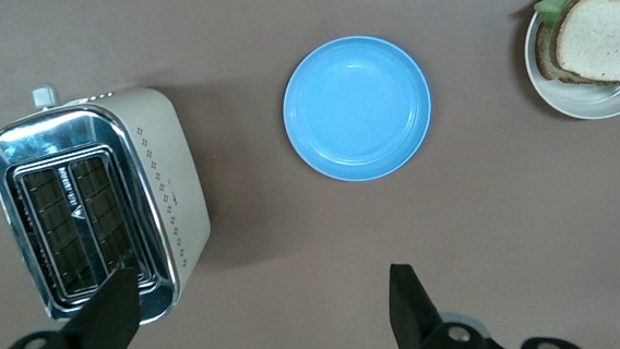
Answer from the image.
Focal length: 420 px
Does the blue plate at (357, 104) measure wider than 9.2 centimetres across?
yes

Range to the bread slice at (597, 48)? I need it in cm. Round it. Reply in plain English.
Close to 54 centimetres.

